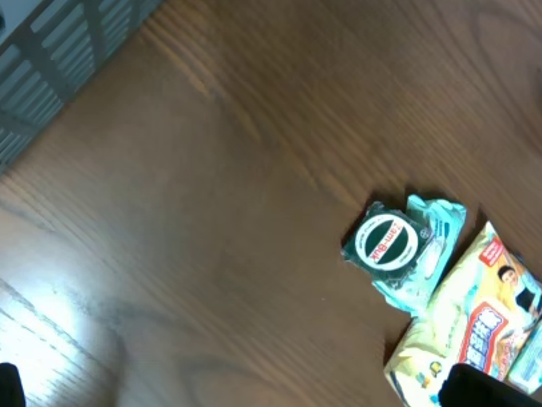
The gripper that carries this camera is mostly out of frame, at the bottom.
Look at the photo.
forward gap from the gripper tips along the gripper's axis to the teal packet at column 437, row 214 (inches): 12.5
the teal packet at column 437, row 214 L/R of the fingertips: right
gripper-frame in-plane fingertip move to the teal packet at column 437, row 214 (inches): right 8.0, then down 3.7
